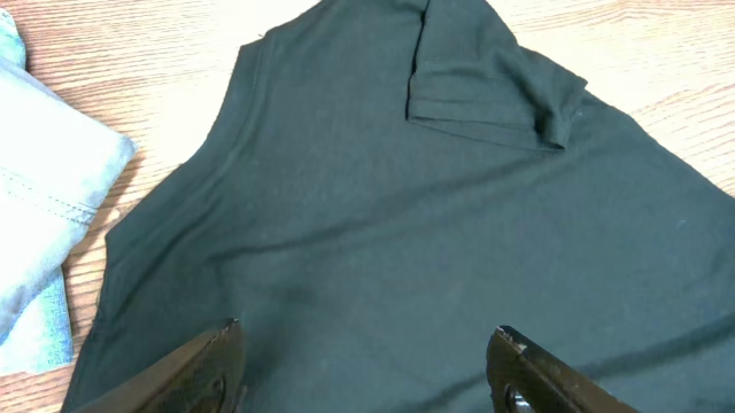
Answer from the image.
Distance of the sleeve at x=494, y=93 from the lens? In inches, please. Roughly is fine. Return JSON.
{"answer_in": 13}
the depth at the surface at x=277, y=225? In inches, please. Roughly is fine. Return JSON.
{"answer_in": 11}
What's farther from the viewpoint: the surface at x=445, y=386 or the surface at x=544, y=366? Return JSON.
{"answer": "surface at x=445, y=386"}
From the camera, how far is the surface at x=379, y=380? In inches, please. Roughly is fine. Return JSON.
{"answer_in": 12}
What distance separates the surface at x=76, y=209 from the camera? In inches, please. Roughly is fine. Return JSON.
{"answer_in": 8}
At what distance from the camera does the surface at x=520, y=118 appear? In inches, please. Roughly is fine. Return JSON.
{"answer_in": 13}
